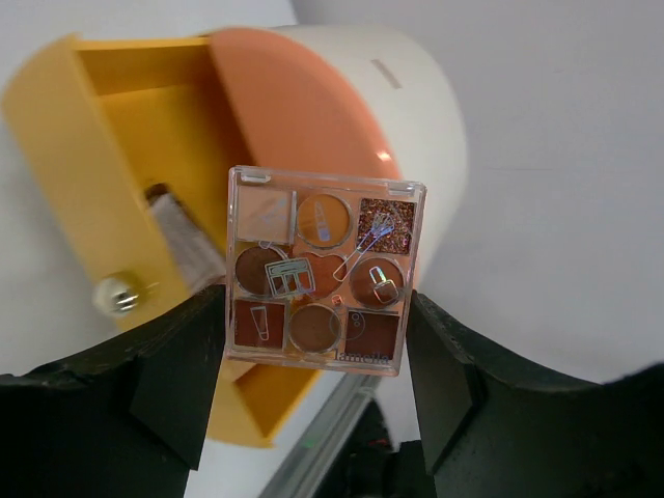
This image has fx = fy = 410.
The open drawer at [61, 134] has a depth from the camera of 0.182 metres.
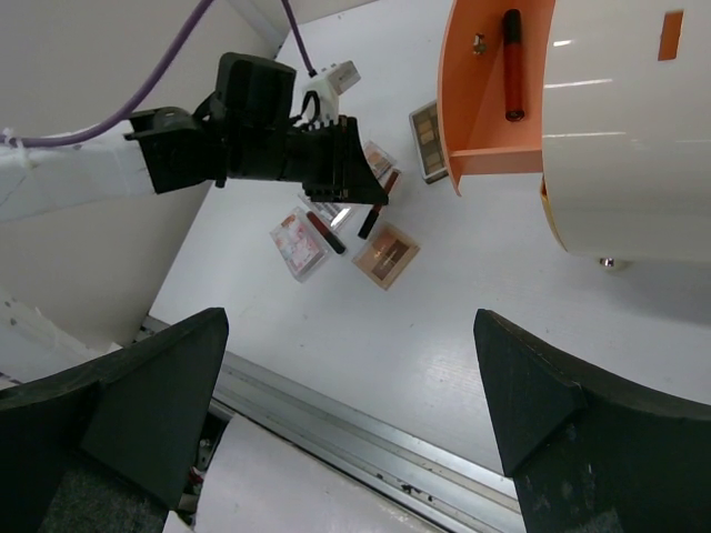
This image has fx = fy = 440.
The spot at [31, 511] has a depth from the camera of 0.068 metres.
